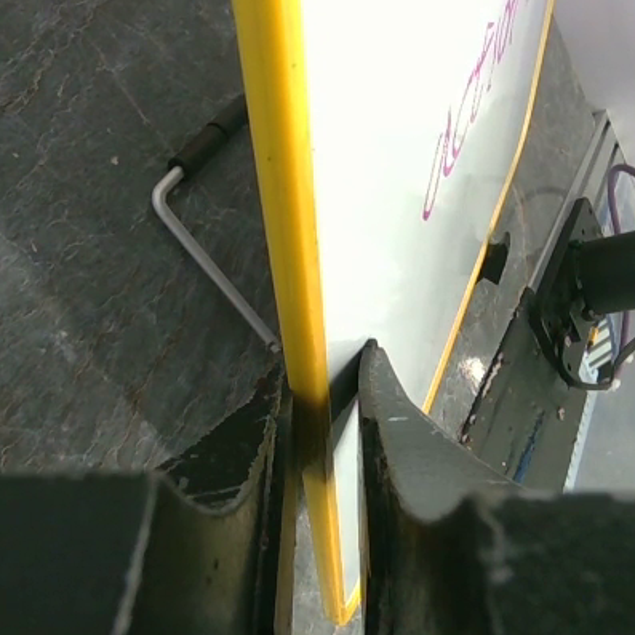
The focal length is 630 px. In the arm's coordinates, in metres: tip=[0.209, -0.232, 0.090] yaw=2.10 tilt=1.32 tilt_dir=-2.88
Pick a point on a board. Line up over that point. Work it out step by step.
Board: at (392, 16)
Spot straight below the gripper: (138, 402)
Error right in the picture ≈ -0.039 m, ignoring height (the point only appears right of the landing spot because of the viewpoint)
Error up in the picture ≈ 0.044 m
Picture right, in the arm's axes = (cos(yaw), sin(yaw)) = (cos(2.10), sin(2.10)) = (-0.505, 0.863)
Picture up, in the arm's axes = (-sin(yaw), cos(yaw)) = (-0.863, -0.505)
Move = error right × picture right + error up × picture up = -0.039 × (-0.505, 0.863) + 0.044 × (-0.863, -0.505) = (-0.018, -0.056) m
Target = tip + move = (0.209, -0.232) + (-0.018, -0.056) = (0.191, -0.288) m
Distance to move = √((-0.018)² + (-0.056)²) = 0.059 m
Lined up before moving (within 0.02 m)? 0.059 ≥ 0.02, so no
